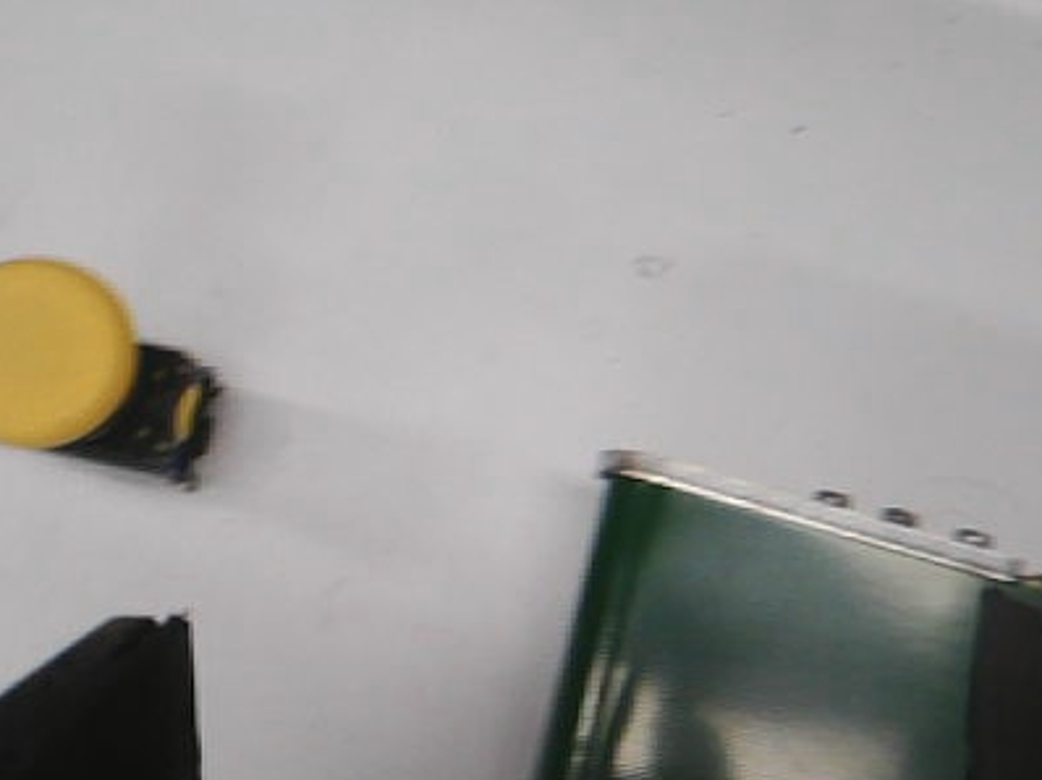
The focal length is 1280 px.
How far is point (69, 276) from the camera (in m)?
0.248
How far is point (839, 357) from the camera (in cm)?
32.6
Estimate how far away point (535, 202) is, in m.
0.333
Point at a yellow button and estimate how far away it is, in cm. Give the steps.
Position in the image: (35, 336)
Edges: (34, 260), (34, 446)
Span in the image = 446 − 260 = 186 px
True span ≈ 3.6 cm
Depth = focal length × true span / span in the image = 1280 × 3.6 / 186 = 24.8 cm
